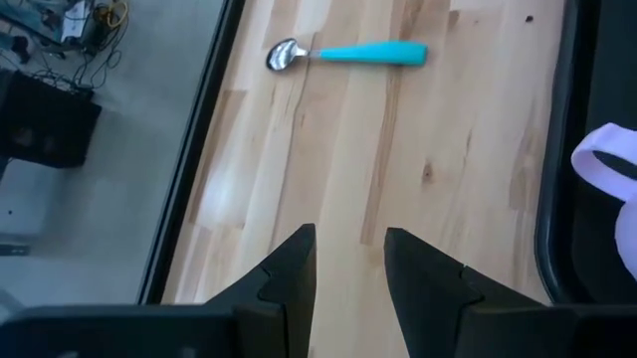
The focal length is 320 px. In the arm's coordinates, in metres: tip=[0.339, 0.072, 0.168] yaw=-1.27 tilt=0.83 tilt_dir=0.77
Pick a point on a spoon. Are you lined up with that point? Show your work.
Spoon: at (392, 53)
Spot straight below the gripper: (432, 276)
Error right in the picture ≈ -0.005 m
Error up in the picture ≈ 0.195 m
Picture right, in the arm's axes = (cos(yaw), sin(yaw)) = (cos(-1.27), sin(-1.27)) = (0.296, -0.955)
Picture up, in the arm's axes = (-sin(yaw), cos(yaw)) = (0.955, 0.296)
Move = error right * picture right + error up * picture up = -0.005 * (0.296, -0.955) + 0.195 * (0.955, 0.296) = (0.185, 0.062) m
Target = tip + move = (0.339, 0.072) + (0.185, 0.062) = (0.524, 0.134) m
Length of the move = sqrt(0.185^2 + 0.062^2) = 0.195 m
Lined up (within 0.02 m)? 0.195 >= 0.02, so no
